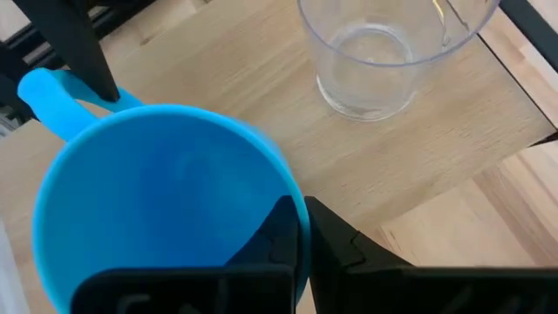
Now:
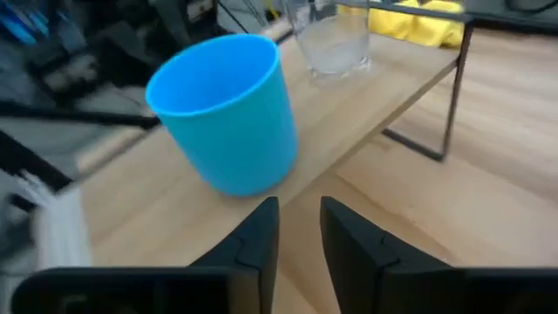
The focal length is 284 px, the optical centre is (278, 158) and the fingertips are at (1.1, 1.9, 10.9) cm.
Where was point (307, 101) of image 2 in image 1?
[305, 132]
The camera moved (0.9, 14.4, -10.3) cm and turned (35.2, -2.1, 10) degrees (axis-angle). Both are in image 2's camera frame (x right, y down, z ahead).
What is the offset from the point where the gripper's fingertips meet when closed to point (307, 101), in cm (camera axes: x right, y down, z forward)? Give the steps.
Same point in image 1: (305, 132)
Lens distortion: small
With the camera's turn undone = (305, 132) rotated by (-35.2, 2.1, -10) degrees = (332, 314)
Parallax in y = 314 - 101 = 213 px
Pixels from centre = 314 - 158 = 156 px
Depth = (focal length * move down - pixels from centre * move ahead) / parallax = (284 * 14.4 - 156 * (-10.3)) / 213 = (4089.6 - (-1606.8)) / 213 = 5696.4 / 213 = 26.7 cm
Right of the camera = (x - centre x) * depth / focal length = (307 - 278) * 26.7 / 284 = 2.7 cm
Down from the camera = (y - centre y) * depth / focal length = (101 - 158) * 26.7 / 284 = -5.4 cm
From the fingertips = (right, down, depth) - fingertips = (2.7, -5.4, 26.7) - (1.1, 1.9, 10.9) = (1.6, -7.3, 15.8) cm
Is that point where the fingertips would close? no
